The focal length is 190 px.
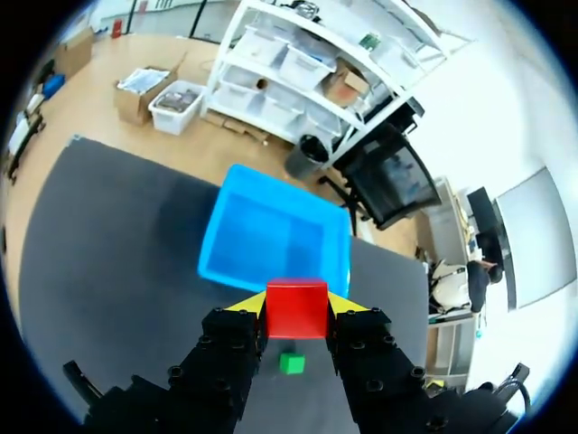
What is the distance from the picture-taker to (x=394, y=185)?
984 millimetres

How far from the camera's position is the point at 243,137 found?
4.355ft

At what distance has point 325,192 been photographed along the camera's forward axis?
1.57 meters

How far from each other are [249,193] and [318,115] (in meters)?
1.27

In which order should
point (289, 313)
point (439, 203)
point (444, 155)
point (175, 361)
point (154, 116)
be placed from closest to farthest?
point (289, 313)
point (175, 361)
point (439, 203)
point (154, 116)
point (444, 155)

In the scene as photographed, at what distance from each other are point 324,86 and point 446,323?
8.995 feet

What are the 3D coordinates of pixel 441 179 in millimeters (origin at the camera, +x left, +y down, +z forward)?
(-1965, -570, 2014)

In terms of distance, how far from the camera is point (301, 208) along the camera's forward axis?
0.35m

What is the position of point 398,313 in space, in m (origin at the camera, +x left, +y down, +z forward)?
(-0.292, 0.264, 0.446)

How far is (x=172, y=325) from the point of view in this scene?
197 mm

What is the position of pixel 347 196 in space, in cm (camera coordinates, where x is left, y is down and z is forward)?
(-40.7, -20.0, 150.7)

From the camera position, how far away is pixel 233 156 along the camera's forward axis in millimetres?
1226

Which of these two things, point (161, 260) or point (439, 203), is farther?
point (439, 203)

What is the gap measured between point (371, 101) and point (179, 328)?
1.83 m

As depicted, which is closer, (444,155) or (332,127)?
(332,127)

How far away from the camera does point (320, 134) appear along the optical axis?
4.311 feet

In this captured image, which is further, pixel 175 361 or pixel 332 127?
pixel 332 127

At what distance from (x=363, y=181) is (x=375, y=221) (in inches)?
10.94

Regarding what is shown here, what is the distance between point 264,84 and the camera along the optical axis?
37.50 inches

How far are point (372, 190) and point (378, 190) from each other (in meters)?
0.04

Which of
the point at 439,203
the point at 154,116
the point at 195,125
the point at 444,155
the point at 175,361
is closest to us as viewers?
the point at 175,361

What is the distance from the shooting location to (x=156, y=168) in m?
0.26

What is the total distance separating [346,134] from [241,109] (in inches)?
32.99
